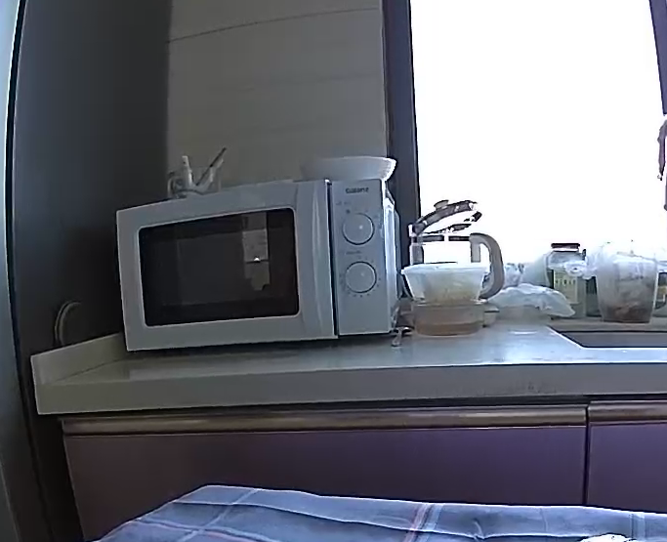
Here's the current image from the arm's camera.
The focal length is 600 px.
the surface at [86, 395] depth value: 77.7 cm.
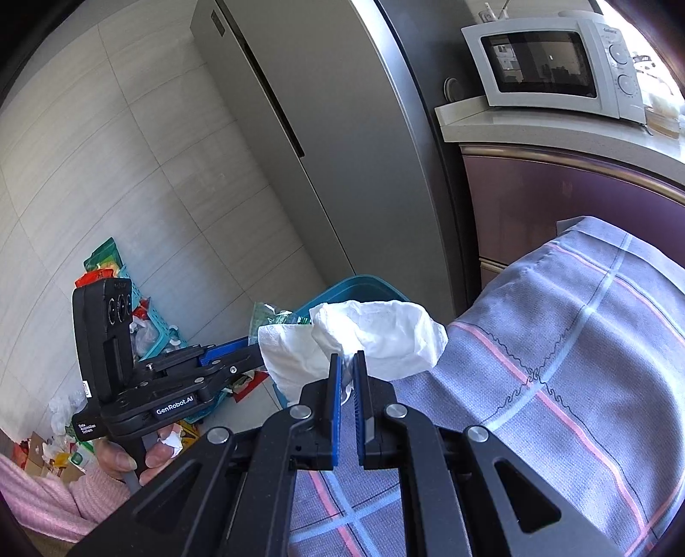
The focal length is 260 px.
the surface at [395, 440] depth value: 7.0 cm.
